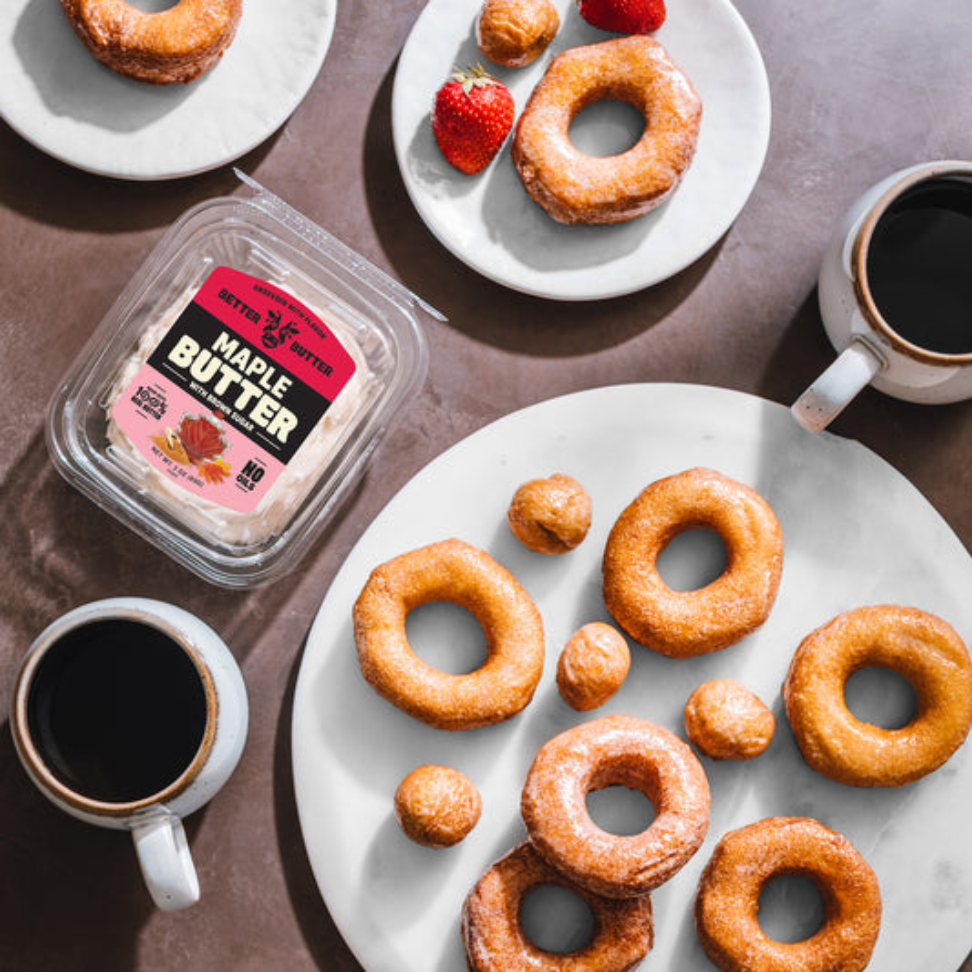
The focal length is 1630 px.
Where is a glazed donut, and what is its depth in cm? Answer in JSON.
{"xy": [478, 599], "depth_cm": 63.1}
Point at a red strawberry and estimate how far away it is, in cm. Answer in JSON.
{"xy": [471, 119], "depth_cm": 64.0}
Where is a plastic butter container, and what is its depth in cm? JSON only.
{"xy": [237, 389], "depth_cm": 62.8}
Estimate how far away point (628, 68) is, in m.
0.651
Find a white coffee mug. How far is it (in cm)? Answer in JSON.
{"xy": [132, 726], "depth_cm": 61.5}
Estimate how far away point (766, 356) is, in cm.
66.8
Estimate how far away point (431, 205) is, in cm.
65.3
